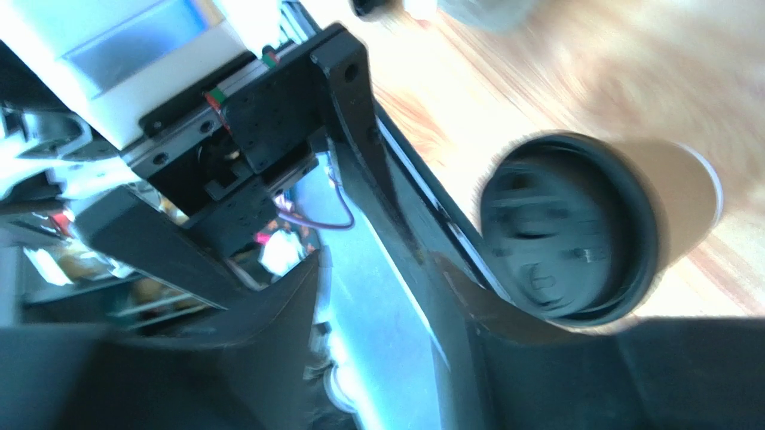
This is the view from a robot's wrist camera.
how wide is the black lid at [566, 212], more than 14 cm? No.
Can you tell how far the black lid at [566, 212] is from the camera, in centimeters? Its depth is about 15.5 cm.
